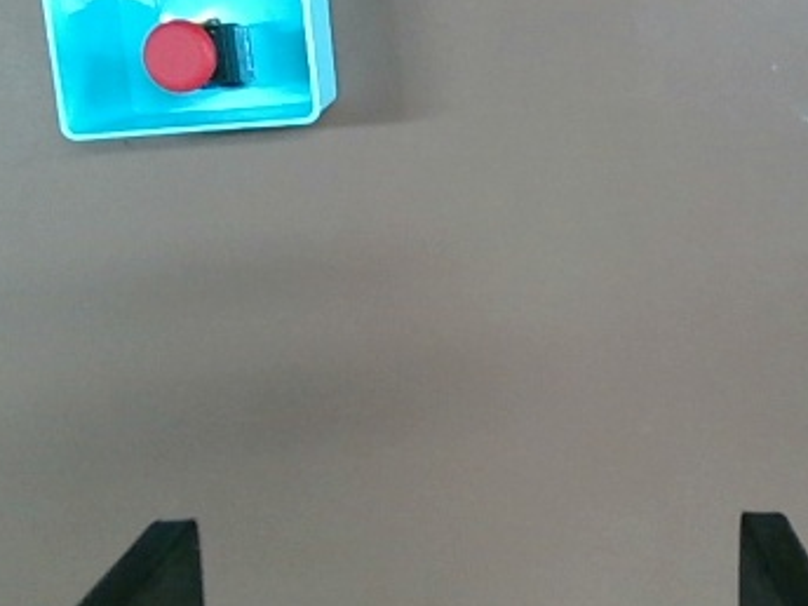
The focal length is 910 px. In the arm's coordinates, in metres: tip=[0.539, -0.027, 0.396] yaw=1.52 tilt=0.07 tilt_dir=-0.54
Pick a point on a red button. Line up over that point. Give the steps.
Red button: pixel (179, 48)
Going straight down, the gripper lands at: (539, 194)
Offset right in the image: about -0.187 m
Offset up in the image: about 0.094 m
Image right, in the arm's axes = (cos(yaw), sin(yaw)) = (cos(1.52), sin(1.52)) = (0.051, 0.999)
Image up, in the arm's axes = (-sin(yaw), cos(yaw)) = (-0.999, 0.051)
Move = offset right * image right + offset up * image up = -0.187 * (0.051, 0.999) + 0.094 * (-0.999, 0.051) = (-0.103, -0.182) m
New position = tip + move = (0.539, -0.027) + (-0.103, -0.182) = (0.436, -0.209) m
Length of the move = sqrt((-0.103)^2 + (-0.182)^2) = 0.209 m
Already lined up (within 0.02 m)? 0.209 >= 0.02, so no
